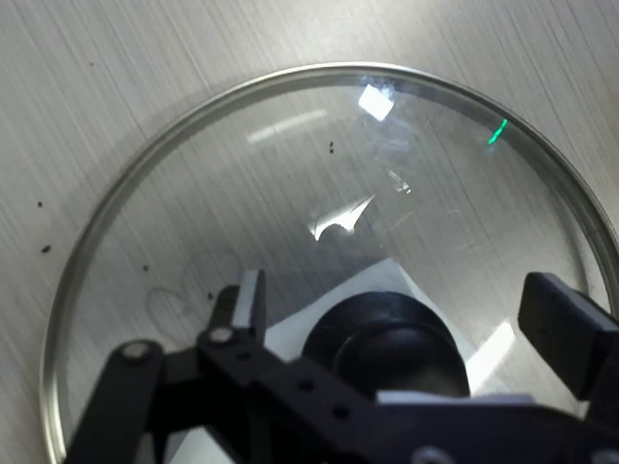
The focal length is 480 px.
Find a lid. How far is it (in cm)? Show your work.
Position in the image: (349, 173)
Edges: (62, 277), (607, 220)
Apparent size = √((607 − 62)² + (277 − 220)²) = 548 px
Physical size ≈ 24.9 cm
Depth = focal length × physical size / apparent size = 480 × 24.9 / 548 = 21.8 cm
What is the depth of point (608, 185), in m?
0.231
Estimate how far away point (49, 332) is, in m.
0.203
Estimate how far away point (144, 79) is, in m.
0.210
